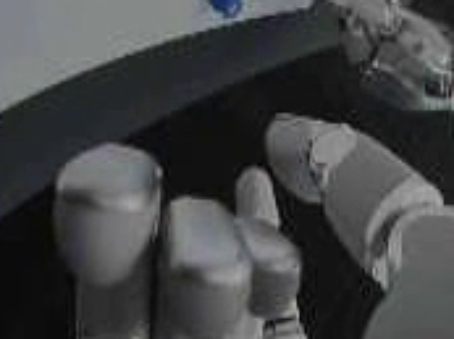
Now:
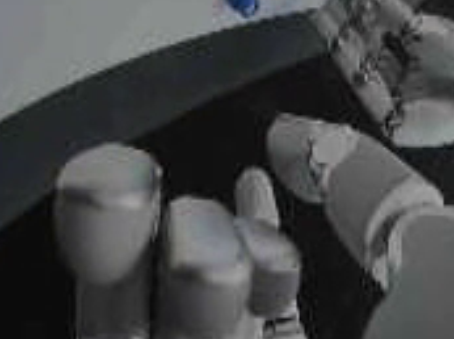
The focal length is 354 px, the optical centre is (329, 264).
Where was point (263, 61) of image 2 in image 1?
[249, 62]
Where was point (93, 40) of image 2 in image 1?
[73, 42]
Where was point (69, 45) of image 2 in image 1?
[49, 47]
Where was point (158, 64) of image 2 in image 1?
[141, 65]
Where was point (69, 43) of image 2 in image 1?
[49, 45]
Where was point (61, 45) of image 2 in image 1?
[41, 48]
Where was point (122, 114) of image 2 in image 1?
[105, 115]
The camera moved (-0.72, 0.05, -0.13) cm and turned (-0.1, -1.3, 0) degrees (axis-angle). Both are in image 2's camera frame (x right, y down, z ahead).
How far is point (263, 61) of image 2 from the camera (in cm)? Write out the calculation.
In image 1: (249, 62)
Lens distortion: too large to triangulate
Estimated depth ≈ 39.9 cm
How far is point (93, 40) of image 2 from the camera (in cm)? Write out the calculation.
In image 1: (73, 42)
Lens distortion: too large to triangulate
Estimated depth ≈ 15.7 cm
